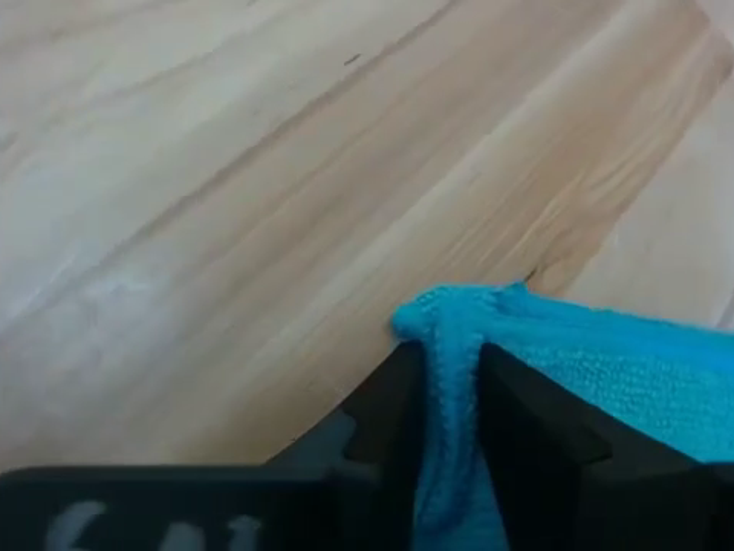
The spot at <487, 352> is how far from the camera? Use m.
Around 0.097 m.

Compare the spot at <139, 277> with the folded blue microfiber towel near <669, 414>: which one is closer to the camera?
The spot at <139, 277> is closer to the camera.

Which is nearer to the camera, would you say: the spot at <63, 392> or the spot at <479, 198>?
The spot at <63, 392> is nearer the lens.

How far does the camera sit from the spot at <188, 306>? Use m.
About 0.084 m from the camera.

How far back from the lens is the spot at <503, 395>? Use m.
I'd say 0.082 m.

